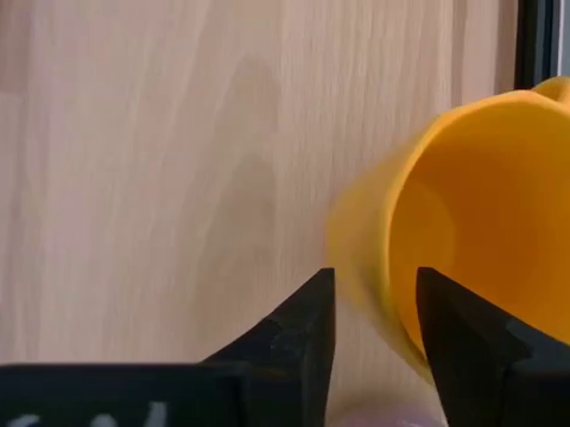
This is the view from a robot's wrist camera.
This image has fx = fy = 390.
Prompt: For the gripper to line itself up with the handle at (562,89), does it need to move left or right?
(1) left
(2) right
Response: (2)

Prompt: If the orange ceramic mug at (501,203) were slid to the handle at (562,89), which way would it move in the image, down or up?
(1) down
(2) up
Response: (2)

Prompt: If we drive the gripper forward 3cm, do the fingertips go past the point where they'd be even with the orange ceramic mug at (501,203)?
(1) No
(2) Yes
Response: (1)

Prompt: Must the orange ceramic mug at (501,203) travel right to line up horizontally with the gripper, which stays where it is?
(1) Yes
(2) No
Response: (2)

